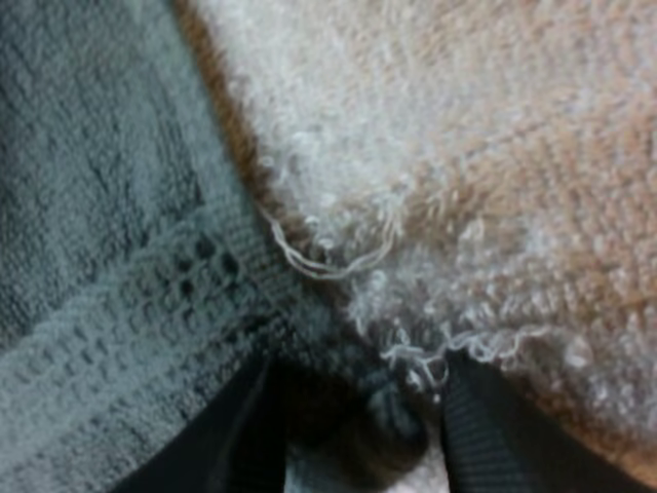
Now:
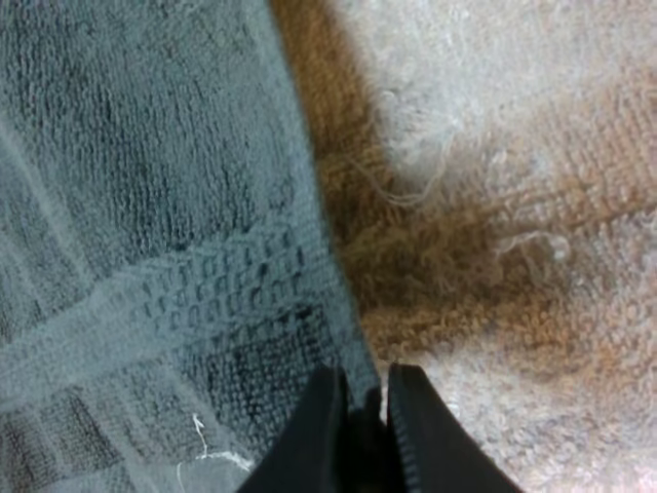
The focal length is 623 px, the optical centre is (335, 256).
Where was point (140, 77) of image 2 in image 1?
out of view
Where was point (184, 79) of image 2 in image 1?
out of view
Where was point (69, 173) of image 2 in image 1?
out of view
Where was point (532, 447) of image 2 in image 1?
out of view
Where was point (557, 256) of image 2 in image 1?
[566, 361]
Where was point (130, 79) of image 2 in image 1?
out of view
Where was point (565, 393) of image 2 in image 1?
out of view
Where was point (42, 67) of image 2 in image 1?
out of view
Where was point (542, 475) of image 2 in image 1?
out of view
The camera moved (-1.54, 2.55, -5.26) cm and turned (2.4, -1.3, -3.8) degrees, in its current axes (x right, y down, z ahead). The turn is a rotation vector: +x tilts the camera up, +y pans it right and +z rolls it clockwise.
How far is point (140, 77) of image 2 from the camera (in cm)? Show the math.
Same point in image 1: out of view, so can't triangulate
Depth by eye ≈ 15.8 cm
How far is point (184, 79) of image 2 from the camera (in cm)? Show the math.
Same point in image 1: out of view, so can't triangulate
Depth by eye ≈ 15.4 cm
